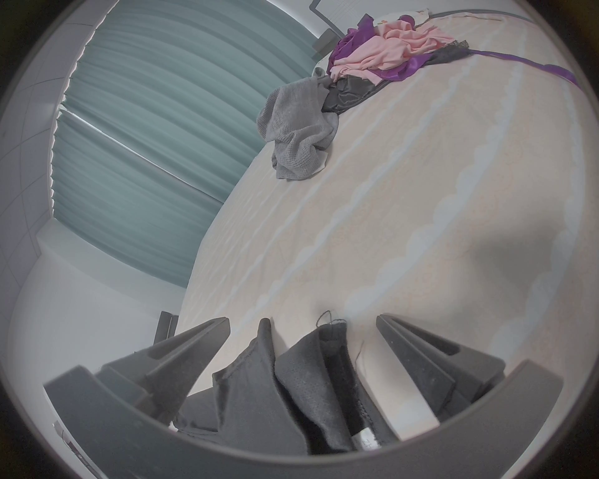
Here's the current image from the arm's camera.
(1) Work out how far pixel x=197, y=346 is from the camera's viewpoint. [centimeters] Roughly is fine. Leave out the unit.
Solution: 6
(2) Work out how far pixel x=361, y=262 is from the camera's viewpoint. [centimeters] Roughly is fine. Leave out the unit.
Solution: 12
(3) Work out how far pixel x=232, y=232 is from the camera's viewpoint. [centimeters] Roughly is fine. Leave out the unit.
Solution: 48
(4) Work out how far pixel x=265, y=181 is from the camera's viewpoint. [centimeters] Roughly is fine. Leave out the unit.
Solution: 44
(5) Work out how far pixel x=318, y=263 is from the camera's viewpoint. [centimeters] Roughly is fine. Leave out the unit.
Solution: 15
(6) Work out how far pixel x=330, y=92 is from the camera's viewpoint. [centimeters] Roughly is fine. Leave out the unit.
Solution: 26
